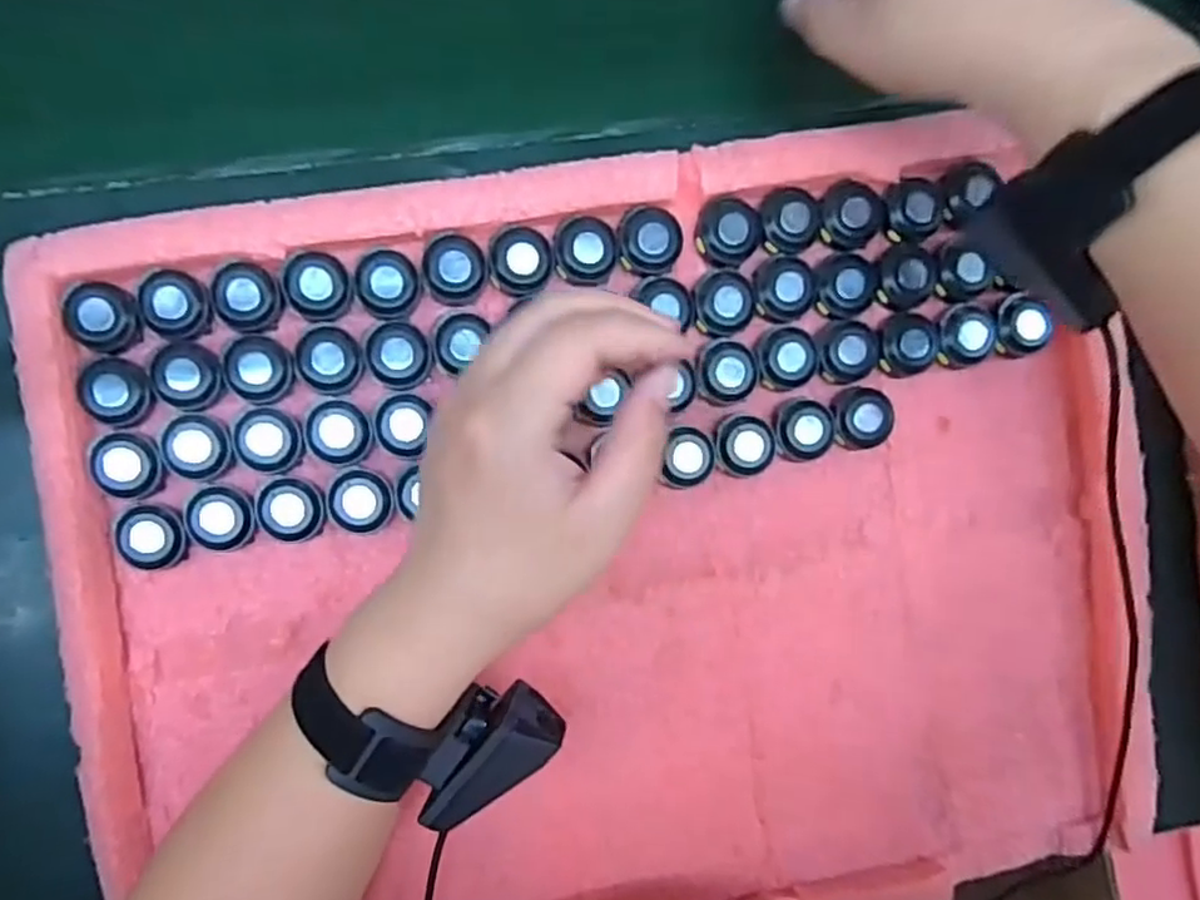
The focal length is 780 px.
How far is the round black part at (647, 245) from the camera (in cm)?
35.9
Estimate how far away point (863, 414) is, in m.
0.37
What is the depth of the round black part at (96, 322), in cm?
33.2
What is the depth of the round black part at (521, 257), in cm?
35.1
